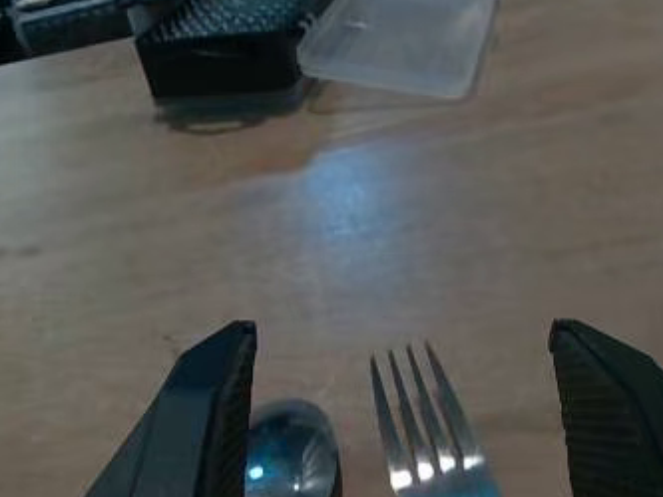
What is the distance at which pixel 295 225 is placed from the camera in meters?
0.307

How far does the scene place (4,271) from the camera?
1.063 ft

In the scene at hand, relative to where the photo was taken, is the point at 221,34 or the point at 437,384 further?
the point at 221,34

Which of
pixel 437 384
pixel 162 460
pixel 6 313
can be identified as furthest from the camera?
pixel 6 313

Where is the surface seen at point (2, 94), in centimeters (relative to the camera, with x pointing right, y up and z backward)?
(-20.5, 9.6, -50.8)

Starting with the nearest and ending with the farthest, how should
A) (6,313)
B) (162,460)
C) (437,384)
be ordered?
(162,460)
(437,384)
(6,313)

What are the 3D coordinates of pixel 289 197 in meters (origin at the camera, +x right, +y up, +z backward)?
(-0.017, 0.020, -0.327)

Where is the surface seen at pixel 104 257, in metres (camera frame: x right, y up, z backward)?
(-0.088, -0.004, -0.316)

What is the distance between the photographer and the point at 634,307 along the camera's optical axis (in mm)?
229

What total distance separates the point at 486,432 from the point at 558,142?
5.99 inches

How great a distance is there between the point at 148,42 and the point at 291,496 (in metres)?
0.292

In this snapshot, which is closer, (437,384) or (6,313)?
(437,384)

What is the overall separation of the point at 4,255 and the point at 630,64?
27.8 cm

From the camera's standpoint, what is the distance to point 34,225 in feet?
1.157

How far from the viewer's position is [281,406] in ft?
0.726

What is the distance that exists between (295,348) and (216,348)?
0.151 meters

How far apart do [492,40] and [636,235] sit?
189 mm

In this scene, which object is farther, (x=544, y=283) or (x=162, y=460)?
(x=544, y=283)

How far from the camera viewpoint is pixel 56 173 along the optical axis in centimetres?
39.3

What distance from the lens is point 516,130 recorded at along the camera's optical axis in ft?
1.092

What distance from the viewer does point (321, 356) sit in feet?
0.781

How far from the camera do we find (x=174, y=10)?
45.3cm

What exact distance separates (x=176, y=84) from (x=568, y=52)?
0.636ft
